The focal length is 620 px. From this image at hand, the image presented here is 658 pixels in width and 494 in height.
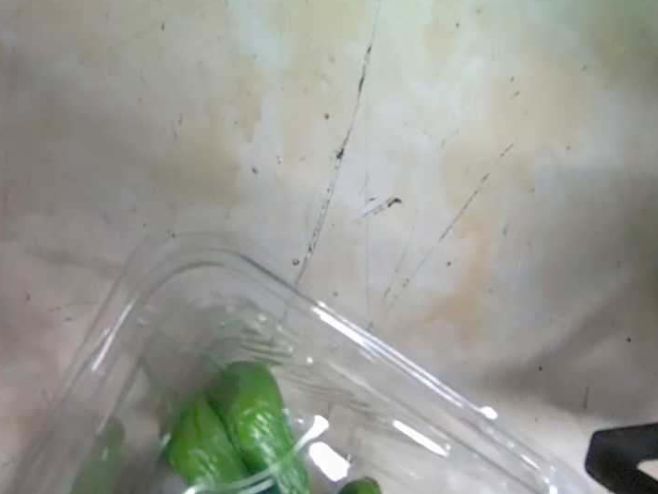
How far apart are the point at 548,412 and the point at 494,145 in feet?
0.323

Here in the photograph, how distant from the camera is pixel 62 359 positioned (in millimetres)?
154

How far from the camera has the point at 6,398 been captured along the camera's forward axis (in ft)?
0.483

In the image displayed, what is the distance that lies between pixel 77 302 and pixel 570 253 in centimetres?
18.9

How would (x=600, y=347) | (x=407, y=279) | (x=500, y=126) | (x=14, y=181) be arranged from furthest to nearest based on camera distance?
1. (x=600, y=347)
2. (x=500, y=126)
3. (x=407, y=279)
4. (x=14, y=181)

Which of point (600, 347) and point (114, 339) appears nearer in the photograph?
point (114, 339)

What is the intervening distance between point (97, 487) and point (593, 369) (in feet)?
0.648

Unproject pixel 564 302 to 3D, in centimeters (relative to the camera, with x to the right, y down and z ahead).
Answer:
(8.9, 2.0, 25.7)

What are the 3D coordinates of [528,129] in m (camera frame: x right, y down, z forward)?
(0.072, -0.041, 0.243)

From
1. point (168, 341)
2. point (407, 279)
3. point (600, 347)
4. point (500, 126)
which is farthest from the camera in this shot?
point (600, 347)

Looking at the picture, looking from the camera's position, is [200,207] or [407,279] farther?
[407,279]

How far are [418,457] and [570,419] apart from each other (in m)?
0.076

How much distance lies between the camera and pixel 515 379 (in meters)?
0.244

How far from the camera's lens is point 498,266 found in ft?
0.779

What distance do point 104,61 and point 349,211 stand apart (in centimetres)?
8.6

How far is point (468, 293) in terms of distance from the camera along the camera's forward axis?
0.230 meters

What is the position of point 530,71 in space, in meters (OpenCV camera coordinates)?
(0.073, -0.061, 0.242)

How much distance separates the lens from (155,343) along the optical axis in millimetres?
168

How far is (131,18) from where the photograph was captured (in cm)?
16.0

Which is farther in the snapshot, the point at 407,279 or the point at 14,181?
the point at 407,279

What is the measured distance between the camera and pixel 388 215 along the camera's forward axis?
8.24 inches

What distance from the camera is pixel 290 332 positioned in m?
0.191

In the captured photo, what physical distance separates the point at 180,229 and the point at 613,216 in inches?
7.30
